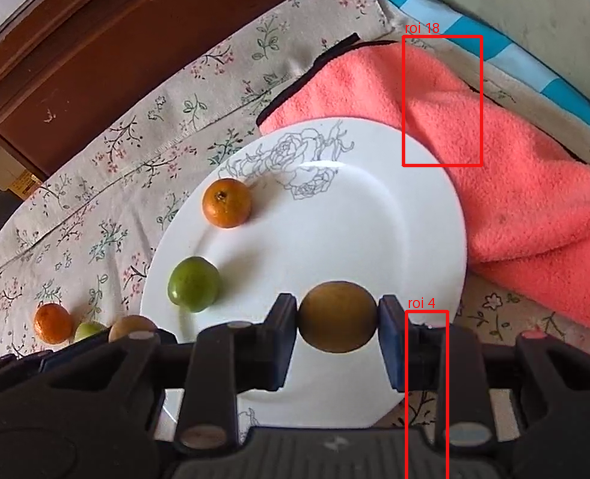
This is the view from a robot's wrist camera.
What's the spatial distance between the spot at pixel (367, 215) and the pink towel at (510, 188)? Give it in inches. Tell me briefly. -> Best guess: 3.1 inches.
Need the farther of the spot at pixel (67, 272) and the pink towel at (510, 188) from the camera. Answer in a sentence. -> That would be the spot at pixel (67, 272).
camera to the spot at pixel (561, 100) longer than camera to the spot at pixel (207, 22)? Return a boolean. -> False
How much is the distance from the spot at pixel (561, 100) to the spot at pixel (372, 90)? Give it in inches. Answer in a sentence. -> That's roughly 4.8 inches.
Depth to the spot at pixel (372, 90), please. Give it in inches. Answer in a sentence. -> Its depth is about 10.3 inches.
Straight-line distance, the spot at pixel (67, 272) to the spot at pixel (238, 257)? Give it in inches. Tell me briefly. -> Roughly 7.8 inches.
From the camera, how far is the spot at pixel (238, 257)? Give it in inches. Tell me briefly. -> 10.8 inches or so.
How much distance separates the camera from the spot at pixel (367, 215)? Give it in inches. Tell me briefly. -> Estimated at 9.5 inches.
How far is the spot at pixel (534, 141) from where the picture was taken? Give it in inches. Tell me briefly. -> Somewhere near 7.7 inches.
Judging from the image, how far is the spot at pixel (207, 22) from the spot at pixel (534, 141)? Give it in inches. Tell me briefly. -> ~12.1 inches
